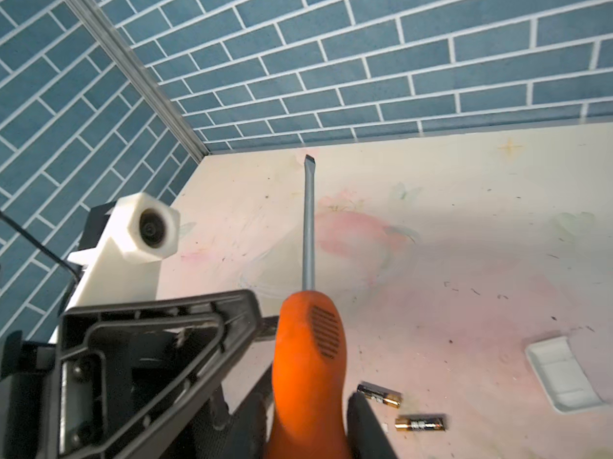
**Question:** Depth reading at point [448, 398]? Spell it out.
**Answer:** thirteen inches

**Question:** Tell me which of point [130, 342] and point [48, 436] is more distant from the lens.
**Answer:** point [130, 342]

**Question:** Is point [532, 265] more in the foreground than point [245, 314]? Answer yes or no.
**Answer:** no

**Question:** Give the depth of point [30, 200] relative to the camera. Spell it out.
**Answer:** twenty-three inches

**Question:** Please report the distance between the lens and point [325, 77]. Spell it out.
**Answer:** twenty-two inches

